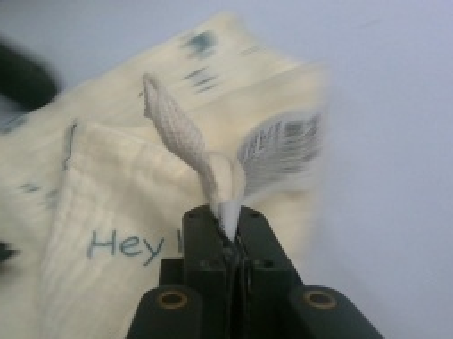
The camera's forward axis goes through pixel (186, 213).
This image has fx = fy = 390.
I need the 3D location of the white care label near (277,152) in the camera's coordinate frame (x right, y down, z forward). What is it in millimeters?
35, -24, 151
